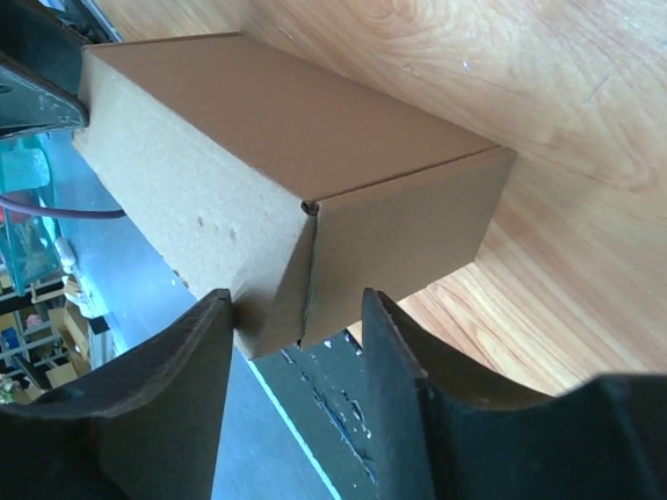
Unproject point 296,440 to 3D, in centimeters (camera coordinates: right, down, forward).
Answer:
(-2.9, 14.4, 37.8)

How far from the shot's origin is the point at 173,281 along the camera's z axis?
481 millimetres

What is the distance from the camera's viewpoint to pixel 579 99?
0.160 m

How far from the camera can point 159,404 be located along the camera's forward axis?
0.069m

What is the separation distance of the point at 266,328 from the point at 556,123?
4.52 inches

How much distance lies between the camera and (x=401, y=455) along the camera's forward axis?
0.081 m

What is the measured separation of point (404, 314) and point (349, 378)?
0.638 feet

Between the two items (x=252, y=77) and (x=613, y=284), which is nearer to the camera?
(x=613, y=284)

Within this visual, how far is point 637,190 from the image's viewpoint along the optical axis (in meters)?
0.156

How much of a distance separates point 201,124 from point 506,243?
121 mm

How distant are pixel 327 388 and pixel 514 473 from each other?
28.2 centimetres

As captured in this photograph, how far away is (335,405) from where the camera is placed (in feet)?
1.048

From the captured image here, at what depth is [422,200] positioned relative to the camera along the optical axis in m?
0.153

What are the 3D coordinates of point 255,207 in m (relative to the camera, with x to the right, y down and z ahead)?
(-0.022, -0.012, 0.140)

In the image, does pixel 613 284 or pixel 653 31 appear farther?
pixel 613 284

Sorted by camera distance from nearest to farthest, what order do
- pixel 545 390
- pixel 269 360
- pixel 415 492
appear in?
1. pixel 415 492
2. pixel 545 390
3. pixel 269 360

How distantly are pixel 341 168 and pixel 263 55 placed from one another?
0.130 m

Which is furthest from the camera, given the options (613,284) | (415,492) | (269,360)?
(269,360)

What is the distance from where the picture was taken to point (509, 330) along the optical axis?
0.676 feet

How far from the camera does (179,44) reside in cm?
24.4

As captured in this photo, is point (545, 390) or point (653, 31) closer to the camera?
point (653, 31)

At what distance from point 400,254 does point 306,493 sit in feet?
0.976

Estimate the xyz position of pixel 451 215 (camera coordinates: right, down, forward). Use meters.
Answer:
(0.040, -0.012, 0.172)
